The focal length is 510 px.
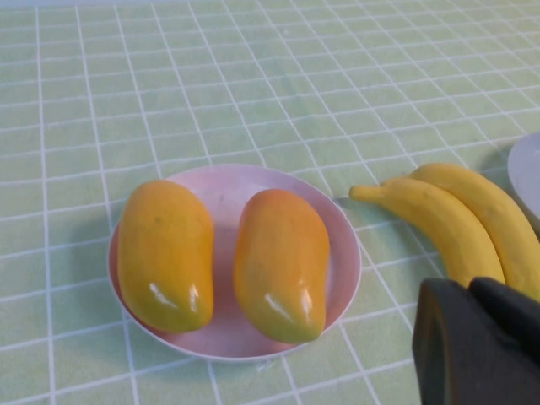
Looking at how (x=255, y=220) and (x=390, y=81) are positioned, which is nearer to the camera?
(x=255, y=220)

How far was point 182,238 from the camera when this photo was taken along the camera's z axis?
1.091 feet

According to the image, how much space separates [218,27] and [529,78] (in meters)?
0.39

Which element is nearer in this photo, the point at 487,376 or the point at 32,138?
the point at 487,376

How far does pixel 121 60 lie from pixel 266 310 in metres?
0.40

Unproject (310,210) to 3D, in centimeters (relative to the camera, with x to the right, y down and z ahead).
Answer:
(3.1, 0.1, 35.9)

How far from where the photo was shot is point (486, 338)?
8.4cm

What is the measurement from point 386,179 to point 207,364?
243 millimetres

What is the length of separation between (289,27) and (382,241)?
1.223 ft

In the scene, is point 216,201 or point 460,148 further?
point 460,148

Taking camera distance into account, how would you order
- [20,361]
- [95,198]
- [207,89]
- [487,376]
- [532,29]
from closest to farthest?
1. [487,376]
2. [20,361]
3. [95,198]
4. [207,89]
5. [532,29]

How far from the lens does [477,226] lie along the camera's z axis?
39.2cm

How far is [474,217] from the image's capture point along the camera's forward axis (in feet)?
1.32

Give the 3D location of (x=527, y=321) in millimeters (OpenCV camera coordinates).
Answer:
(46, 20, 90)

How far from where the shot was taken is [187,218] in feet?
1.13

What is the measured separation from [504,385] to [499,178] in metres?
0.46

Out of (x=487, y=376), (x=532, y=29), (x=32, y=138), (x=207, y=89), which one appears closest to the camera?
(x=487, y=376)

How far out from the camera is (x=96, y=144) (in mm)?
479

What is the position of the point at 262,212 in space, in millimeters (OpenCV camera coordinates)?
(-3, 2, 347)

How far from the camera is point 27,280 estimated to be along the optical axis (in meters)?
0.37

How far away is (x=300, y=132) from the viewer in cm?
51.5

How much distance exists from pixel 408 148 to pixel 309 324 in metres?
0.27

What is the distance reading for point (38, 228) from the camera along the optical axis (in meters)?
0.40
